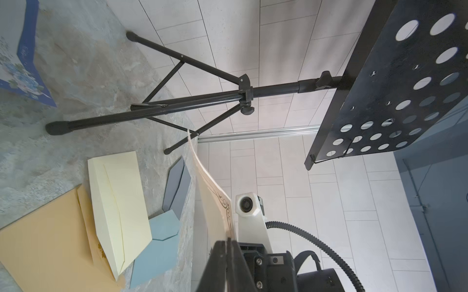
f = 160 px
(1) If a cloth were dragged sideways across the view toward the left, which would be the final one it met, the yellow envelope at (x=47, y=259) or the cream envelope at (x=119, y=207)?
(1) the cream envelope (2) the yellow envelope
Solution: (2)
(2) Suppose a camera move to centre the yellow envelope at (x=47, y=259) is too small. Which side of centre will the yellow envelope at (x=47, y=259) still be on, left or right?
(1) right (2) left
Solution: (2)
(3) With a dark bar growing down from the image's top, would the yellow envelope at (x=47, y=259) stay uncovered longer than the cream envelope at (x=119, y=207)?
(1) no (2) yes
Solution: (2)
